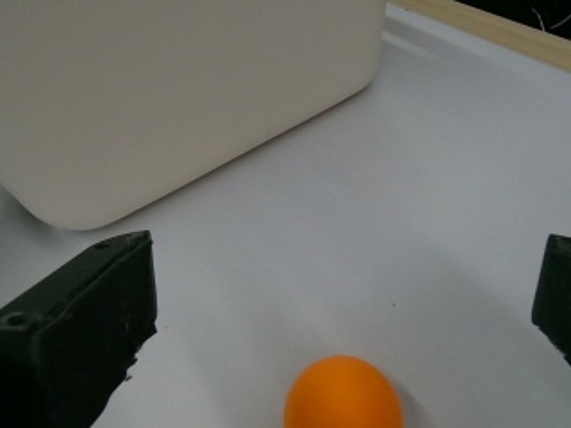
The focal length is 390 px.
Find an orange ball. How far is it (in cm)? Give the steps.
Location: (343, 396)
Endpoints: (289, 391), (393, 391)
Size in pixels = 393 - 289 = 104 px
True size ~ 3.4 cm
Distance = focal length * true size / size in pixels = 390 * 3.4 / 104 = 12.8 cm
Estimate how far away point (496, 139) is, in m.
0.249
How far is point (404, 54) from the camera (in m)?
0.324
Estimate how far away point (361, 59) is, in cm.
25.5
